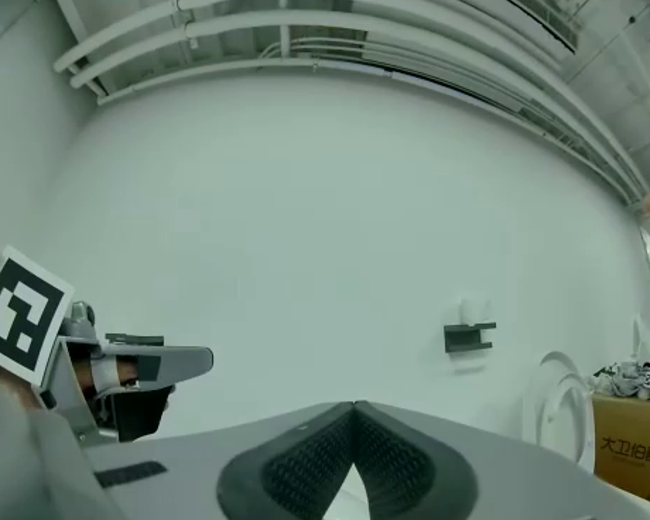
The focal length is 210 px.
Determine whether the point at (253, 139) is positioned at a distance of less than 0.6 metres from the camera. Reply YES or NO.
NO
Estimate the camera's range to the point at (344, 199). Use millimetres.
827 millimetres
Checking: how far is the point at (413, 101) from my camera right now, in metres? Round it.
1.13 metres
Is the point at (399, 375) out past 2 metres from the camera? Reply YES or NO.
NO
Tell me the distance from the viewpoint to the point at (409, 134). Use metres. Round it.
1.00 metres
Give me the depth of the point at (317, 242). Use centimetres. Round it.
76 centimetres
